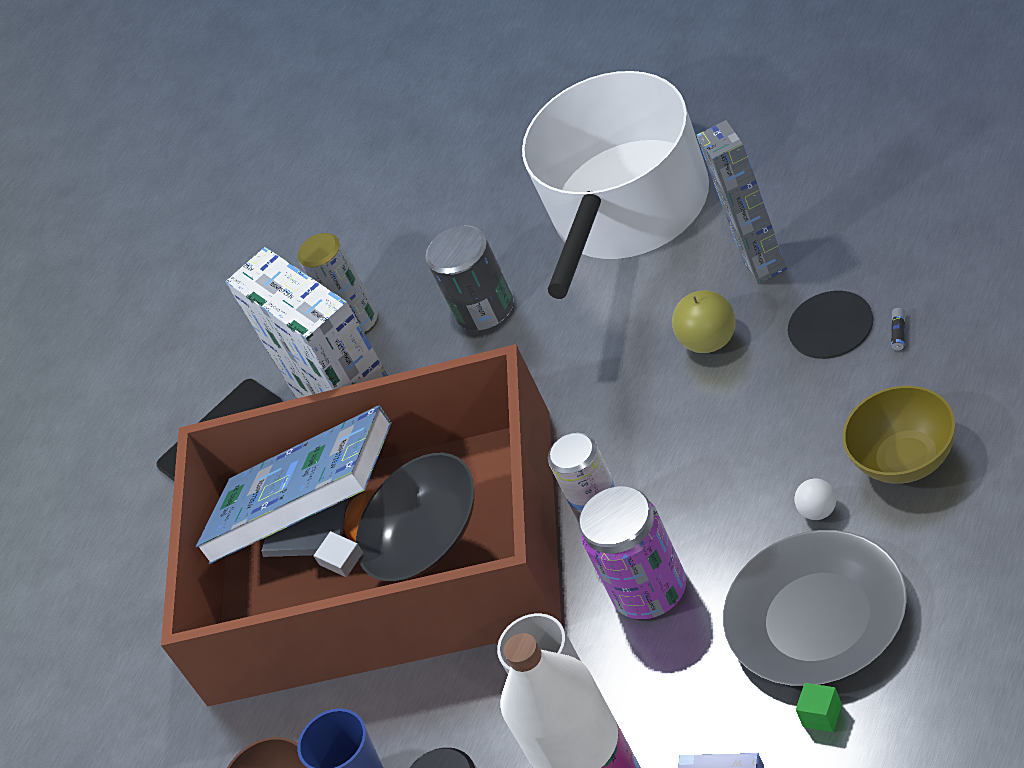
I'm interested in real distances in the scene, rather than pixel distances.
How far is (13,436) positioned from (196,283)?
0.980ft

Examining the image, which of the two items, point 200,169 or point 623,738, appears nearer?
point 623,738

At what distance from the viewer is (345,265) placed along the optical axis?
2769 millimetres

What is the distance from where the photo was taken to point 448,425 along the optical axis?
265.6 centimetres

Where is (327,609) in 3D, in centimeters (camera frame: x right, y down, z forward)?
(-18.9, 23.1, 242.4)

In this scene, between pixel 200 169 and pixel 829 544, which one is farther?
pixel 200 169

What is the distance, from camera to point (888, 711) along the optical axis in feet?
7.46

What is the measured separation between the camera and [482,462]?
264.2 cm

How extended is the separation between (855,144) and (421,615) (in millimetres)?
797

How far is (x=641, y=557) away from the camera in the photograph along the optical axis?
7.732 feet

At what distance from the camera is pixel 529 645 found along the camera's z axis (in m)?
2.06

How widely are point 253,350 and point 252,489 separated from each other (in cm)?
32.1

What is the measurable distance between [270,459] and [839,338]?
647 mm

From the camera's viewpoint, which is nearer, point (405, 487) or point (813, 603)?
point (813, 603)

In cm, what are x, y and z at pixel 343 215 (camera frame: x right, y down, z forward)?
(-21.3, -21.3, 299.0)

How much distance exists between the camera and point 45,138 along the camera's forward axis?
329.5cm

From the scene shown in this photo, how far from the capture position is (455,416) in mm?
2645

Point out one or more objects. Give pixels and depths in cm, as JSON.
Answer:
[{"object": "can", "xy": [337, 275], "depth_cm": 276.4}, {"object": "pot", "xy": [610, 152], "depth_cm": 290.0}]
